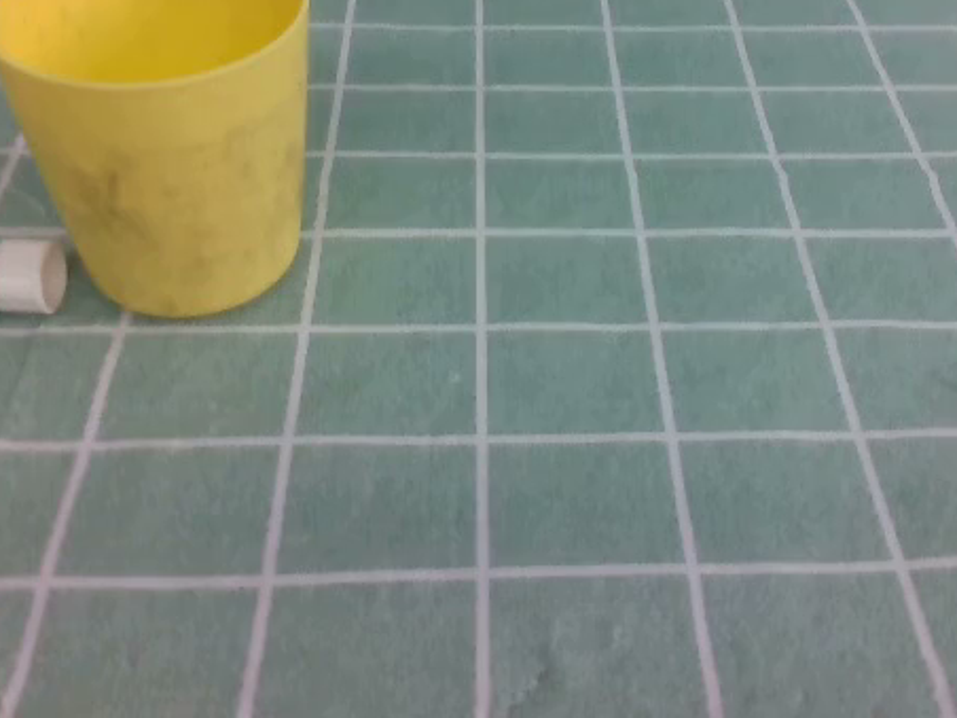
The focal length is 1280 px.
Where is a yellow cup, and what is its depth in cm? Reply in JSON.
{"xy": [155, 115], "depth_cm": 30.2}
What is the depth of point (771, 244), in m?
0.398
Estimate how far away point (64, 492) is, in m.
0.312
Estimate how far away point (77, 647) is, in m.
0.281
